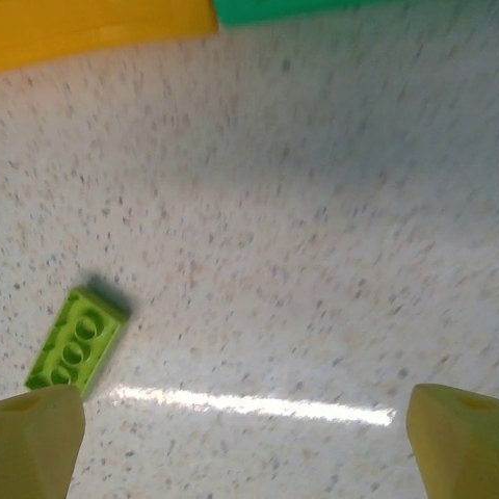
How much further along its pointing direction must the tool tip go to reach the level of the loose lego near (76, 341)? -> approx. 9.7 centimetres
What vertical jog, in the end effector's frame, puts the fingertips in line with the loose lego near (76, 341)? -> down by 5.9 centimetres
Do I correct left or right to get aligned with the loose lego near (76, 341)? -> left
